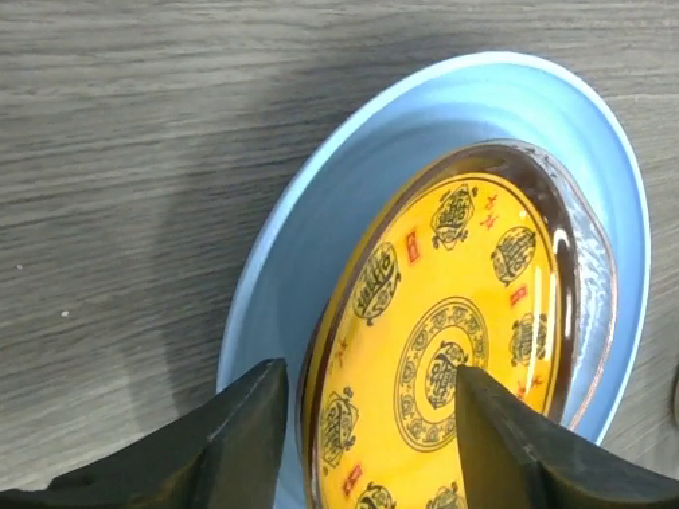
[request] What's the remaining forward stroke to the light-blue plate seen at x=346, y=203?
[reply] Approx. 4.6 cm.
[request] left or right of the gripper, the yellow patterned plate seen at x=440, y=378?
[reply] Right.
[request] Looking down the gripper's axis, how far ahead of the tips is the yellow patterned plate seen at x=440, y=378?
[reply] Approx. 2.7 cm.
